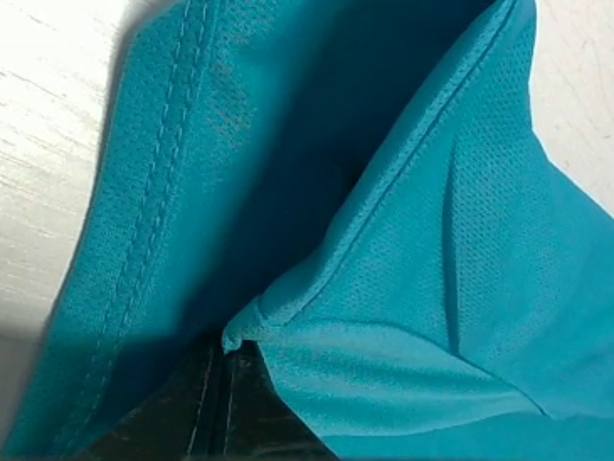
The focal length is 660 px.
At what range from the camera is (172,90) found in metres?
0.120

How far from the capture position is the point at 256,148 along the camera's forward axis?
139 millimetres

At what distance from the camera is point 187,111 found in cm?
12.2

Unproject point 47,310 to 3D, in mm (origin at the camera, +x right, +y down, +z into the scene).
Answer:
(-48, 15, 118)

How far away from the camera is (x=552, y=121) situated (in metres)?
0.239

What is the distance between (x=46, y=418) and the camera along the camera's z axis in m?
0.120

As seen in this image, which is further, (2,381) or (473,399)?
(473,399)

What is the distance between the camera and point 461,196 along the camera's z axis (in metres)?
0.183

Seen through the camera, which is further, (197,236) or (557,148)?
(557,148)

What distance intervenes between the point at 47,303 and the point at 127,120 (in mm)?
36

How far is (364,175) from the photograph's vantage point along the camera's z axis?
0.146 m

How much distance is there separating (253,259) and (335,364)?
0.043 meters

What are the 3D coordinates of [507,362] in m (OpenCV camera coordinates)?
(0.073, 0.048, 0.245)

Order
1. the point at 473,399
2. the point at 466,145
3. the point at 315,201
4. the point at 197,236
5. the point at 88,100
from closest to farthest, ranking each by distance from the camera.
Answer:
the point at 88,100 < the point at 197,236 < the point at 315,201 < the point at 466,145 < the point at 473,399

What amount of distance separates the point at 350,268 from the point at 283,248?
0.71 inches

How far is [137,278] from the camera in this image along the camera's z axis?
125 millimetres

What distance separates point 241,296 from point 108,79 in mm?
56

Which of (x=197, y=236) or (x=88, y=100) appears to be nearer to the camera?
(x=88, y=100)

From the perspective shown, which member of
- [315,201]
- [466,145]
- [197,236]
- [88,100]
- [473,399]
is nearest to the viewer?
[88,100]

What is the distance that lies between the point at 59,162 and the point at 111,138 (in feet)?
0.033

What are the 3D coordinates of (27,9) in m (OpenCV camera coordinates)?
(-0.044, -0.035, 0.103)

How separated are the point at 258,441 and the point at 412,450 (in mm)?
158

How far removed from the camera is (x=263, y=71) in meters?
0.133
